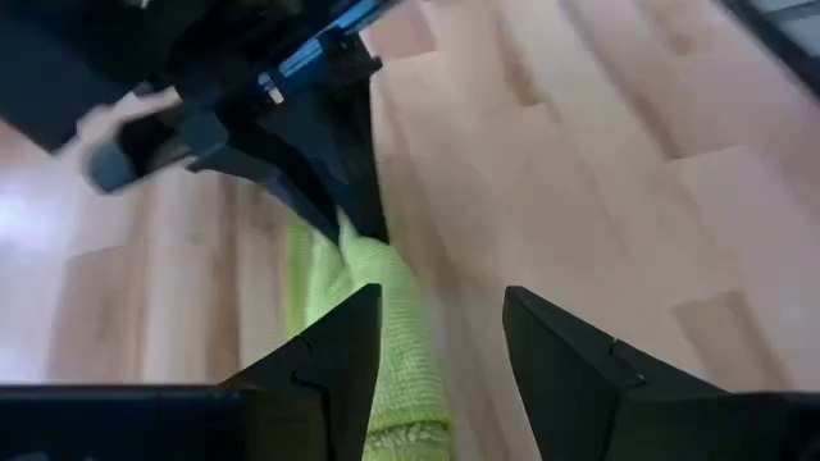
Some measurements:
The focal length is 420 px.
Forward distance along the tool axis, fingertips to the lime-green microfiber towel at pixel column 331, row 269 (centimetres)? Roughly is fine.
7 cm.
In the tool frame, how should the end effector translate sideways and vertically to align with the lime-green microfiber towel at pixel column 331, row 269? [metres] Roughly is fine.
0.05 m to the left; 0.02 m down.
